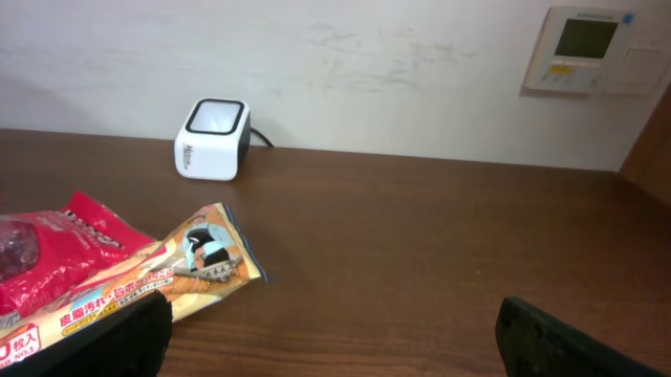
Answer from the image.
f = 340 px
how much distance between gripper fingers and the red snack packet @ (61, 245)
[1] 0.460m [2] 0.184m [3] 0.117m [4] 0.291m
[4]
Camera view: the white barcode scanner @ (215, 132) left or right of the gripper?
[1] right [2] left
[2]
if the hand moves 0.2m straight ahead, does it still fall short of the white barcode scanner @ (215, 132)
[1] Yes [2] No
[1]
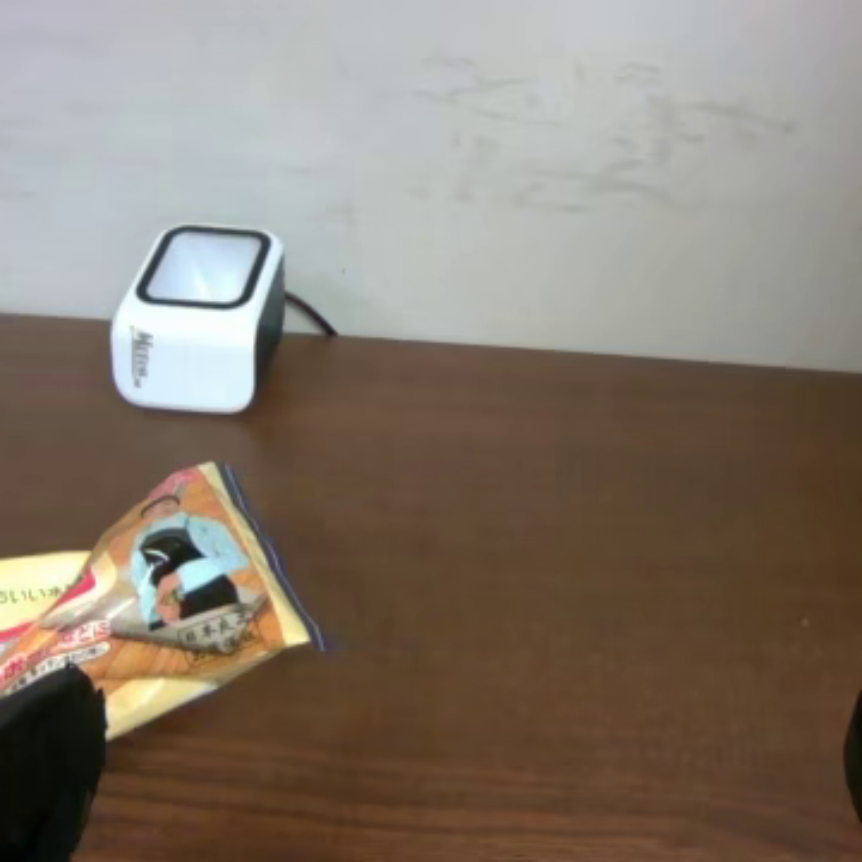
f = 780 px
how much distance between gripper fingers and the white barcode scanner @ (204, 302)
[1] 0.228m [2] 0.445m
[2]
